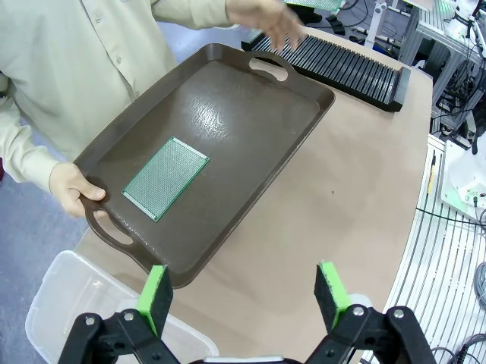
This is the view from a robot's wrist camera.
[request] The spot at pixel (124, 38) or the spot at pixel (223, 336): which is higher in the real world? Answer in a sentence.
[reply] The spot at pixel (124, 38) is higher.
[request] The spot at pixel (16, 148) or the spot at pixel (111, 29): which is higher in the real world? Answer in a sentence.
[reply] The spot at pixel (111, 29) is higher.
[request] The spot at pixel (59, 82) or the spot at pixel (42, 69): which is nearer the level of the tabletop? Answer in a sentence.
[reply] The spot at pixel (59, 82) is lower.
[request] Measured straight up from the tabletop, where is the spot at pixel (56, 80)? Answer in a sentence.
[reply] Its height is 22.7 centimeters.
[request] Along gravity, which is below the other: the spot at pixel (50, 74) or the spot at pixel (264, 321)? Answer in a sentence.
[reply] It's the spot at pixel (264, 321).
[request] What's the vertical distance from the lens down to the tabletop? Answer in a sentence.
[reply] It's 48.6 centimeters up.
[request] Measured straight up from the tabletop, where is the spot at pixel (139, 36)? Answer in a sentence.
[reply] It's 19.5 centimeters up.
